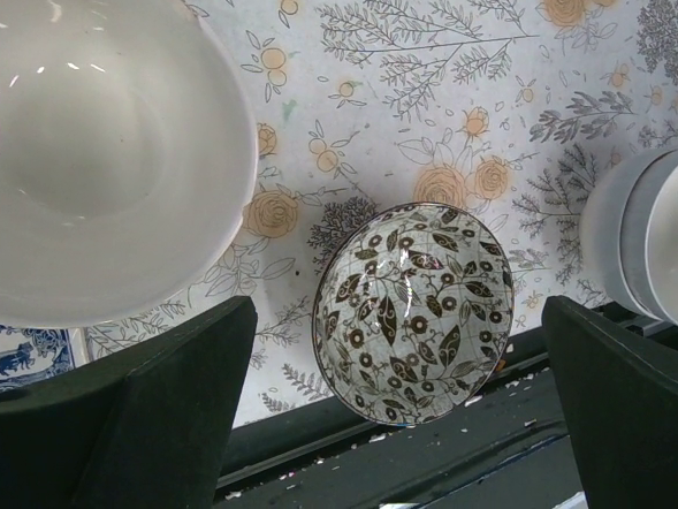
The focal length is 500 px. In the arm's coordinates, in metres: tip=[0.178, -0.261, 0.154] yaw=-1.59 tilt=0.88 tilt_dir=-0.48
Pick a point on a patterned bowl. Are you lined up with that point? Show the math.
Patterned bowl: pixel (414, 301)
Where the gripper would land if lowered straight down: (281, 245)
Gap right in the image ≈ 0.079 m
Gap up in the image ≈ -0.037 m
Image right, in the arm's axes = (cos(yaw), sin(yaw)) = (cos(-1.59), sin(-1.59)) = (-0.019, -1.000)
Image up, in the arm's axes = (-sin(yaw), cos(yaw)) = (1.000, -0.019)
Move = gap right × image right + gap up × image up = 0.079 × (-0.019, -1.000) + (-0.037) × (1.000, -0.019) = (-0.039, -0.078) m
New position = tip + move = (0.178, -0.261) + (-0.039, -0.078) = (0.139, -0.339) m
Length of the move = √((-0.039)² + (-0.078)²) = 0.087 m
Lined up (within 0.02 m)? 0.087 ≥ 0.02, so no
